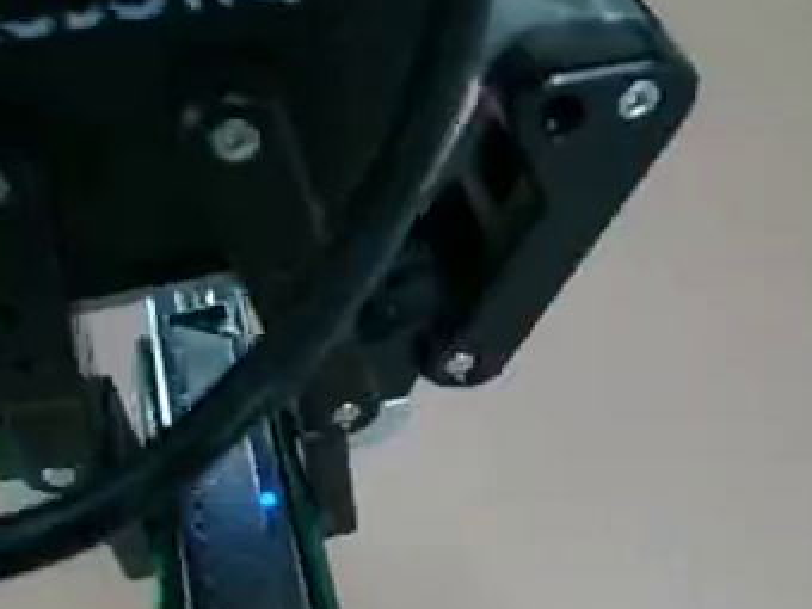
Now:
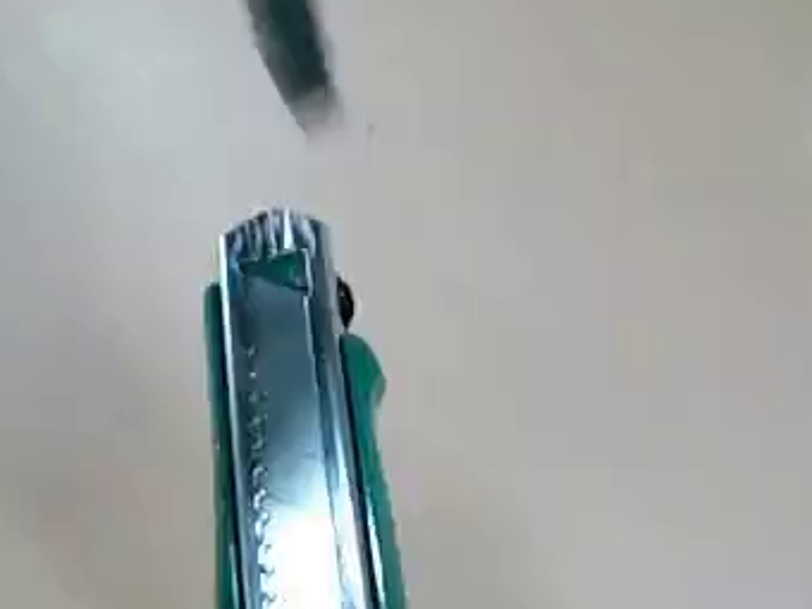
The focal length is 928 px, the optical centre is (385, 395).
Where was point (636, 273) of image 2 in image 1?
[677, 343]
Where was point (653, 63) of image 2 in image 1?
[720, 142]
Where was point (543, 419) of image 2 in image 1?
[568, 471]
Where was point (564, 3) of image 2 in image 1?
hidden
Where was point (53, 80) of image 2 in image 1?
hidden
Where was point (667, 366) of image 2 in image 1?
[695, 437]
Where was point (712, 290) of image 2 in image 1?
[749, 370]
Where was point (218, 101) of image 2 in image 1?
hidden
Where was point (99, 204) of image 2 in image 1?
hidden
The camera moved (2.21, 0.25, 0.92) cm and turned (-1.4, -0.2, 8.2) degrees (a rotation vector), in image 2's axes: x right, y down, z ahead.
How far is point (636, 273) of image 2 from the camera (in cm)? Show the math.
Match in image 1: (677, 343)
Lens distortion: small
Without the rotation = (677, 343) rotated by (1.4, 0.2, -8.2) degrees = (669, 279)
Parallax in x = 669 - 636 = 33 px
Pixels from centre = 669 - 385 = 284 px
Depth = (focal length * move right - pixels from centre * move ahead) / parallax = (928 * 2.21 - 284 * 0.92) / 33 = (2050.88 - 261.28) / 33 = 1789.6 / 33 = 54.2 cm
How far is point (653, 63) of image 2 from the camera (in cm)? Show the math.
Match in image 1: (720, 142)
Lens distortion: small
Without the rotation = (720, 142) rotated by (1.4, 0.2, -8.2) degrees = (685, 71)
Parallax in x = 685 - 653 = 32 px
Pixels from centre = 685 - 385 = 300 px
Depth = (focal length * move right - pixels from centre * move ahead) / parallax = (928 * 2.21 - 300 * 0.92) / 32 = (2050.88 - 276) / 32 = 1774.88 / 32 = 55.5 cm
